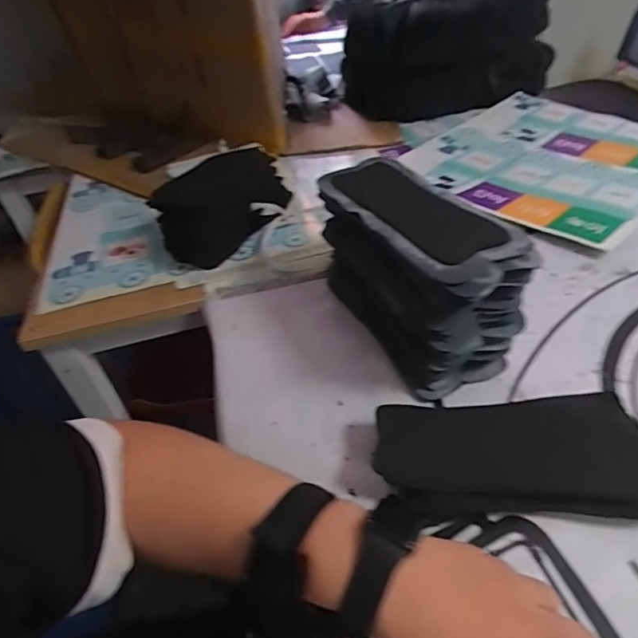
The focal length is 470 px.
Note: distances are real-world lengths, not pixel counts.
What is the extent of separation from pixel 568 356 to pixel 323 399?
24.9 centimetres

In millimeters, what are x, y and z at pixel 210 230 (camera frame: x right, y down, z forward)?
(-151, -123, 656)

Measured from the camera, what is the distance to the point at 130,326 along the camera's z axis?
0.623 m

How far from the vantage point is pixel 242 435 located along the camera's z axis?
43.9 cm

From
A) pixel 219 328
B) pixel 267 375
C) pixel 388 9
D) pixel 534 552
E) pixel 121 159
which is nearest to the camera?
pixel 534 552

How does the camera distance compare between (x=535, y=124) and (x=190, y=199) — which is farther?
(x=535, y=124)

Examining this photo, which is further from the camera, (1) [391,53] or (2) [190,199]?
(1) [391,53]

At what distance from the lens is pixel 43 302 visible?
65.2 centimetres

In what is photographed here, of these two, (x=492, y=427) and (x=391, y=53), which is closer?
(x=492, y=427)

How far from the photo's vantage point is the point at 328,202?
20.14 inches

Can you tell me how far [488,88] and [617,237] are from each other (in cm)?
52.1

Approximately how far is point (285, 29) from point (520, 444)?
1549 millimetres

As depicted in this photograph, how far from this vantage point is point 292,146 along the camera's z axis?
0.905 m

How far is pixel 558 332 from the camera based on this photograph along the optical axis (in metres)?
0.492

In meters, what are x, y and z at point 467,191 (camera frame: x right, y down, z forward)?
(0.228, -0.196, 0.716)

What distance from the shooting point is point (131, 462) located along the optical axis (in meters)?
0.299

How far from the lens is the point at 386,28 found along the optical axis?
0.859 metres

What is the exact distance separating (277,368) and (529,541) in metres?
0.270

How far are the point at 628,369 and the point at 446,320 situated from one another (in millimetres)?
210

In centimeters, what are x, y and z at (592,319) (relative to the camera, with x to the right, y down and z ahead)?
(29.5, 0.0, 50.4)

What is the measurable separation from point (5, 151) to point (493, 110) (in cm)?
117.0

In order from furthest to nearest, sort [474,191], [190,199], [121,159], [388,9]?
[121,159], [388,9], [474,191], [190,199]

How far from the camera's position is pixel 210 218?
2.117ft
